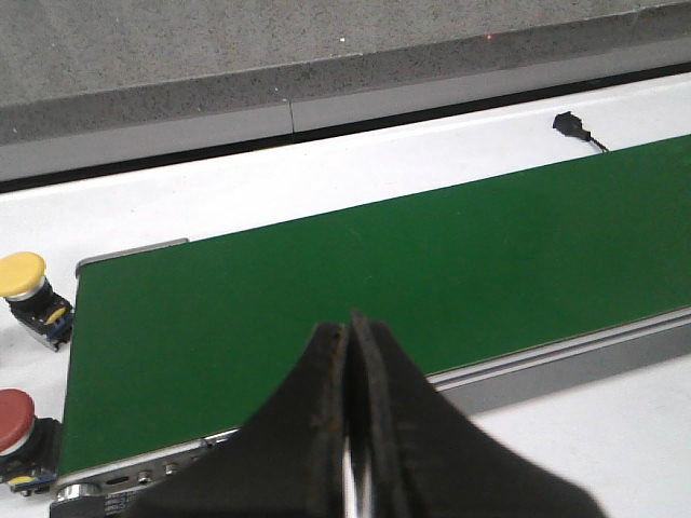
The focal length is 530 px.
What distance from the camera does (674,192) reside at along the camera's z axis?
0.398 m

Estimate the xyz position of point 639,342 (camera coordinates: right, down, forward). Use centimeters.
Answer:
(19.0, 7.0, 34.5)

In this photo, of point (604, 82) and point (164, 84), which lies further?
point (604, 82)

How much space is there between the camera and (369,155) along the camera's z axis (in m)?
0.549

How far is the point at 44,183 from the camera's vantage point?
0.542m

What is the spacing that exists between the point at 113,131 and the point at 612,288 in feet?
1.483

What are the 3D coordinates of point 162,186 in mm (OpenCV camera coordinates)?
(-183, -49, 528)

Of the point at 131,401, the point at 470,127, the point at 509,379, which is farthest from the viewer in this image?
the point at 470,127

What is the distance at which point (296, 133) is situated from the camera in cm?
57.0

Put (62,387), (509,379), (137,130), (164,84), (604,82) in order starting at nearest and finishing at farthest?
(509,379) < (62,387) < (164,84) < (137,130) < (604,82)

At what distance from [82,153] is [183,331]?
28.9 centimetres

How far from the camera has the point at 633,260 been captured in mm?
357

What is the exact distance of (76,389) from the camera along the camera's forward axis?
1.014 ft

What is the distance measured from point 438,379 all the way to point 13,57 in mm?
497

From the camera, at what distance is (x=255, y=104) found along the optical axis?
0.528 metres

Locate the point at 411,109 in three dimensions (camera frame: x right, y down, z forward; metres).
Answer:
(0.072, -0.139, 0.586)

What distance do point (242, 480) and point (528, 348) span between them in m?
0.285

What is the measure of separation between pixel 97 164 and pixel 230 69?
0.173 m

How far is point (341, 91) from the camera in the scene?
0.540 meters

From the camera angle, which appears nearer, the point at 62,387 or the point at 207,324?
the point at 207,324

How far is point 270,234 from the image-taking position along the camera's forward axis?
0.387m

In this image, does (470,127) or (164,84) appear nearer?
(164,84)

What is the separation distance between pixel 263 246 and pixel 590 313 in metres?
0.219
